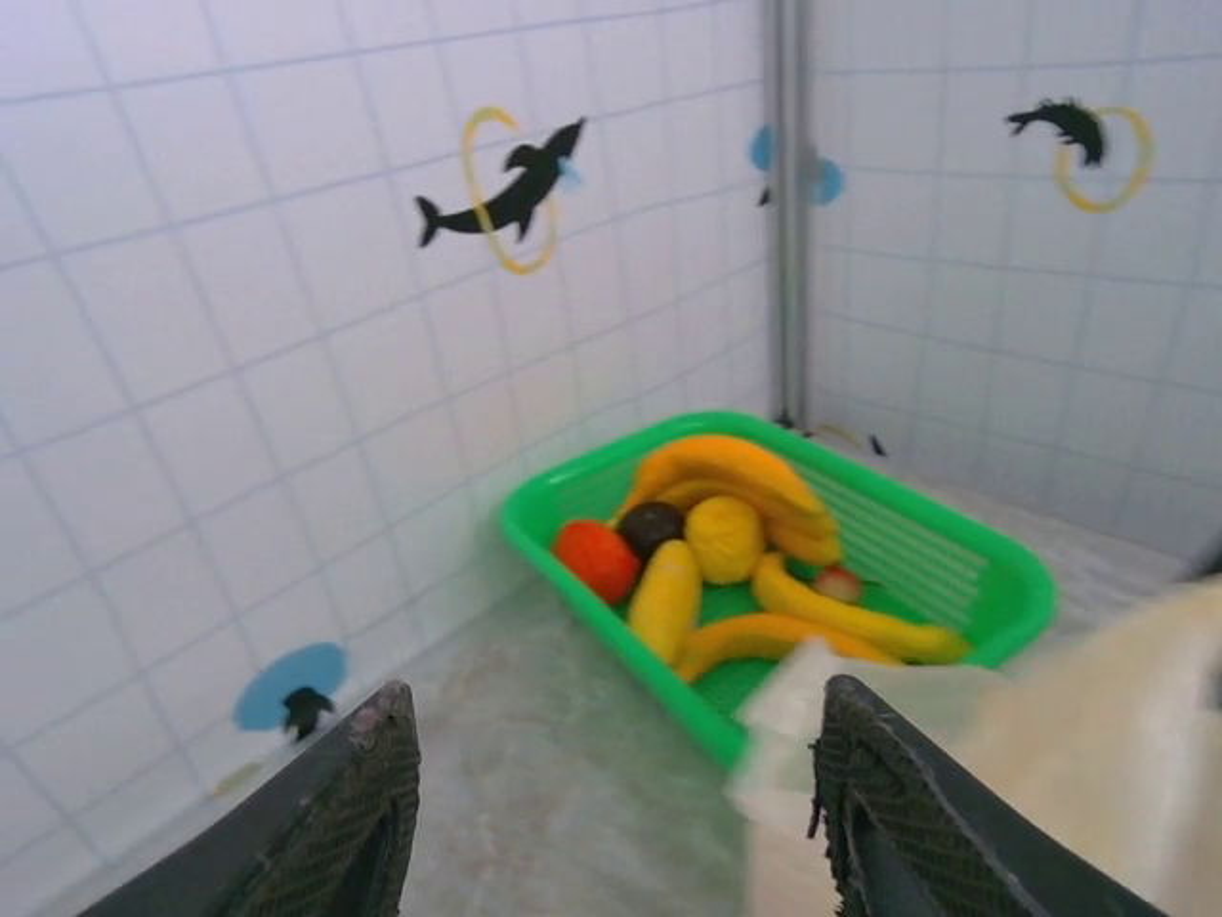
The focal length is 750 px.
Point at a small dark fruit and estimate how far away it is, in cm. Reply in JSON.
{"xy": [652, 524], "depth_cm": 65.1}
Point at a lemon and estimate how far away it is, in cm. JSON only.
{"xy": [722, 530], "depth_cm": 62.1}
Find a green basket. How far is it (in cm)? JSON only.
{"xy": [948, 572], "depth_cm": 54.8}
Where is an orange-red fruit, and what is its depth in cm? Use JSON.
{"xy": [592, 549], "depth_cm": 61.3}
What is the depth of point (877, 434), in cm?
87.8
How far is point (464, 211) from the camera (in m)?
0.566
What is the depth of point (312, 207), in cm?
48.9
